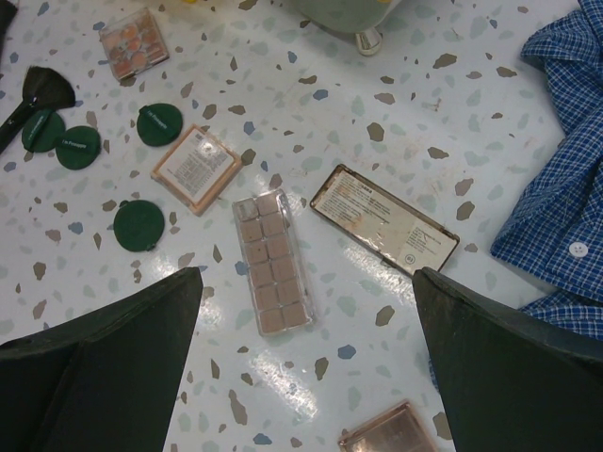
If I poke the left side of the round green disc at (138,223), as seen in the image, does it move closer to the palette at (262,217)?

yes

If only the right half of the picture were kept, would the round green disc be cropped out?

yes

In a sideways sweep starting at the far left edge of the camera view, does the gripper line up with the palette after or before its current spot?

before

